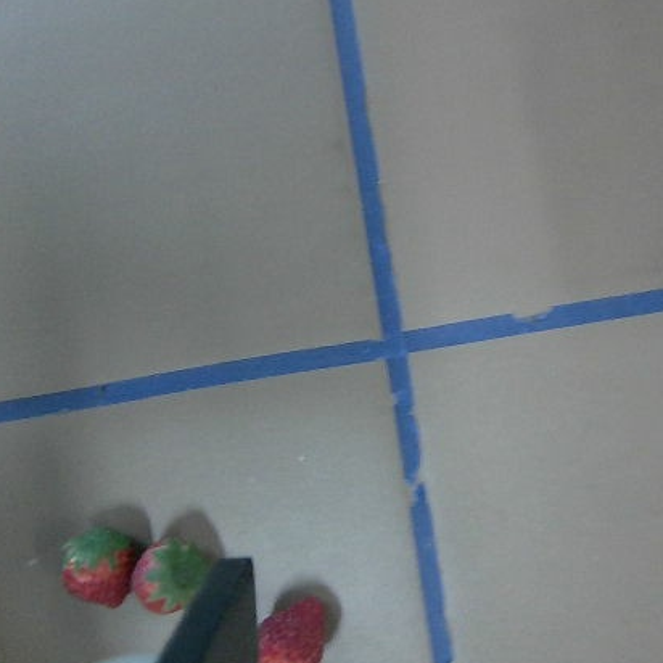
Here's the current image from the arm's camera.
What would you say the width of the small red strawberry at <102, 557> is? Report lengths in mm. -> 30
